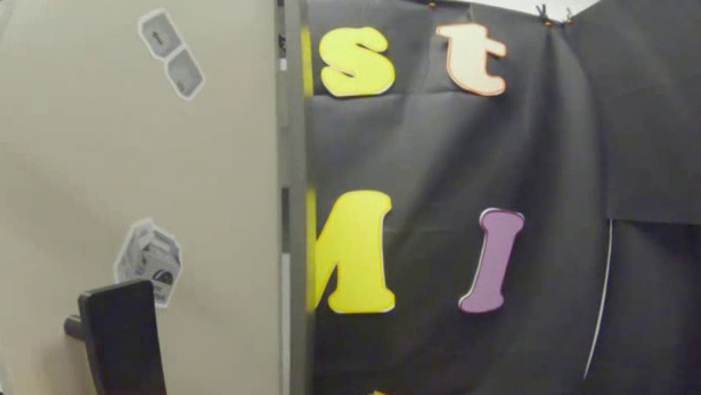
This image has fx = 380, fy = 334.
(1) Depth of point 316,55 from the viewer? A rough figure will do.
Solution: Approximately 873 mm.
(2) How far is point 463,168 to point 366,74? A rough figure will do.
Solution: It comes to 344 mm.
(3) Give the depth of point 463,168 relative to the camera. A rough figure will do.
Solution: Maybe 856 mm.
(4) Estimate how far from the lens point 366,74 is. A rough figure will do.
Solution: The depth is 876 mm.
(5) Where along the depth axis is point 348,391, counting from the camera? A rough figure will do.
Solution: Estimated at 803 mm.
(6) Compute the depth of point 378,26 in camera coordinates. A rough figure will do.
Solution: Depth: 886 mm.
(7) What's the length of the vector from point 348,391 to point 414,328? A rough figure will do.
Solution: Estimated: 248 mm.
